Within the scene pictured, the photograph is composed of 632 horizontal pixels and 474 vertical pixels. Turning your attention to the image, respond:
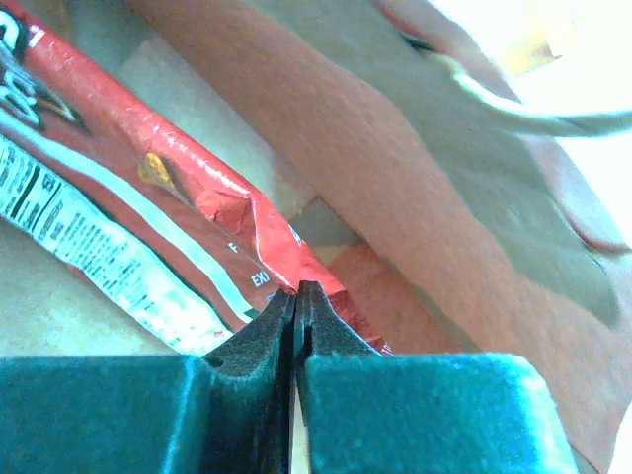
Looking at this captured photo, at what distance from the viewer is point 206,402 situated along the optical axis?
3.4 centimetres

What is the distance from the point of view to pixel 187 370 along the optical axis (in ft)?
0.11

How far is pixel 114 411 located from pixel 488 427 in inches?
1.19

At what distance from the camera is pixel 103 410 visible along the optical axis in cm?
3.1

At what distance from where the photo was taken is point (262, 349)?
0.268ft

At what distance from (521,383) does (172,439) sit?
2.9cm

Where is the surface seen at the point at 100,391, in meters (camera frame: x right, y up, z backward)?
(-0.018, -0.013, -0.032)

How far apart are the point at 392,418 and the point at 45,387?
29mm

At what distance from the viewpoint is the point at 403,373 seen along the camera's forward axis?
3.4 centimetres

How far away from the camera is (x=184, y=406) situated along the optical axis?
32 mm

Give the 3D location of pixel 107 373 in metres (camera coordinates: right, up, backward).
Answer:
(-0.018, -0.012, -0.033)

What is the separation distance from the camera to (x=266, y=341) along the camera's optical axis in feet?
0.28

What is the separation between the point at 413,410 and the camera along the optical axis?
0.03m
